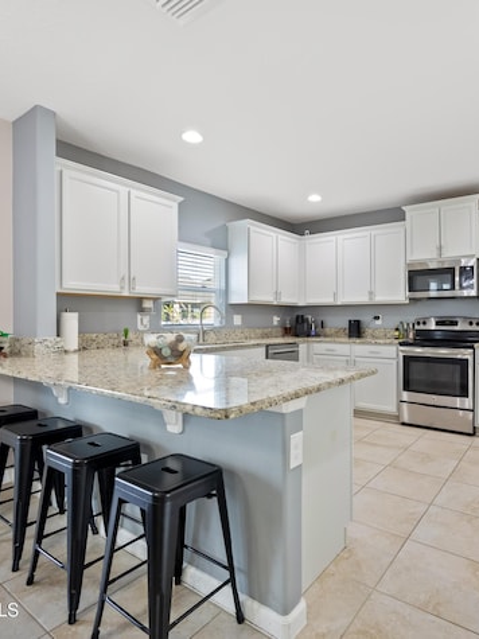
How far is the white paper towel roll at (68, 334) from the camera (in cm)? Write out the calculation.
Edge pixels: (68, 311), (69, 352)
Real size: about 31.1 cm
Apparent size = sqrt((69 - 68)^2 + (352 - 311)^2) = 41 px
Focal length: about 400 px
Depth = focal length * real size / apparent size = 400 * 31.1 / 41 = 303.4 cm
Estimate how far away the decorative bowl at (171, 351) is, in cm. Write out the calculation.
Edge pixels: (145, 350), (192, 350)
Real size: about 24.8 cm
Apparent size = 192 - 145 = 47 px
Depth = focal length * real size / apparent size = 400 * 24.8 / 47 = 211.1 cm
